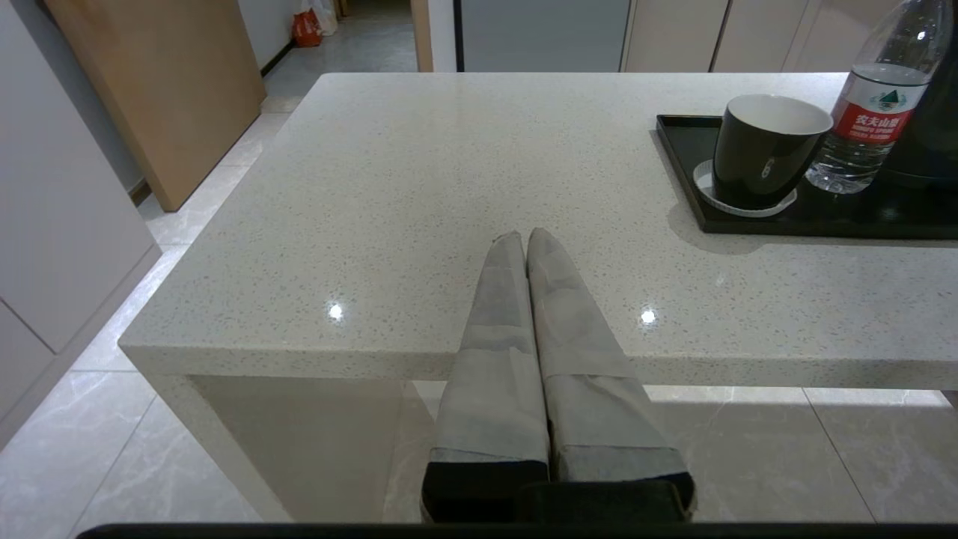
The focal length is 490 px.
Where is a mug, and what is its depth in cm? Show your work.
Pixel: (763, 149)
Edge pixels: (751, 208), (784, 97)
Apparent size = √((784 − 751)² + (208 − 97)²) = 116 px
Actual size ≈ 11.4 cm
Depth = focal length × actual size / apparent size = 490 × 11.4 / 116 = 48.2 cm
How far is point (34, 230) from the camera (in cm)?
117.7
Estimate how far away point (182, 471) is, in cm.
110.2
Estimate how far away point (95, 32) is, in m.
1.475
